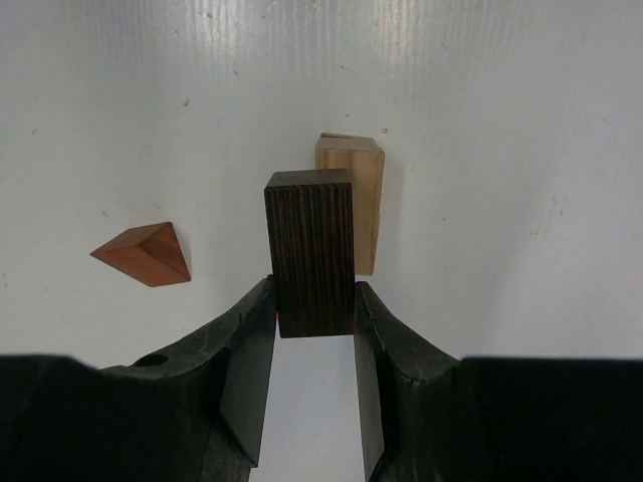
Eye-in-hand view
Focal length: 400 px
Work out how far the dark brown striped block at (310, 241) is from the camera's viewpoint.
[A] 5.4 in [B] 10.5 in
[A]
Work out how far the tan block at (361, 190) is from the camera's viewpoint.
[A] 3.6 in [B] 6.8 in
[B]
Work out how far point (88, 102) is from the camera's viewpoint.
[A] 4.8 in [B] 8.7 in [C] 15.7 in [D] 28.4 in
[B]
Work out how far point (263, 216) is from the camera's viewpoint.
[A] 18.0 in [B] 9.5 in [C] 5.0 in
[B]
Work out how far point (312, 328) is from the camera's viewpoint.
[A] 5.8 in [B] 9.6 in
[A]
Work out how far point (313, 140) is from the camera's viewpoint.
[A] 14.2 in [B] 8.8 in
[B]
